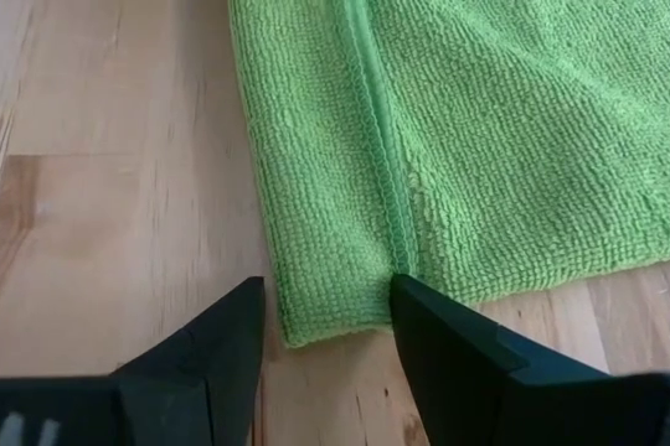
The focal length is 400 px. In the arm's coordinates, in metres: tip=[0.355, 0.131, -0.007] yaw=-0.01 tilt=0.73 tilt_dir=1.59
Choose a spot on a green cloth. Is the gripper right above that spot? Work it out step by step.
Green cloth: pixel (467, 122)
Where the gripper would land: (326, 292)
Gap right in the image ≈ 0.046 m
Gap up in the image ≈ 0.053 m
Image right, in the arm's axes = (cos(yaw), sin(yaw)) = (cos(-0.01), sin(-0.01)) = (1.000, -0.010)
Image up, in the arm's axes = (-sin(yaw), cos(yaw)) = (0.010, 1.000)
Move = gap right × image right + gap up × image up = 0.046 × (1.000, -0.010) + 0.053 × (0.010, 1.000) = (0.047, 0.053) m
New position = tip + move = (0.355, 0.131) + (0.047, 0.053) = (0.402, 0.184) m
Distance to move = √(0.047² + 0.053²) = 0.071 m
Lined up (within 0.02 m)? 0.071 ≥ 0.02, so no
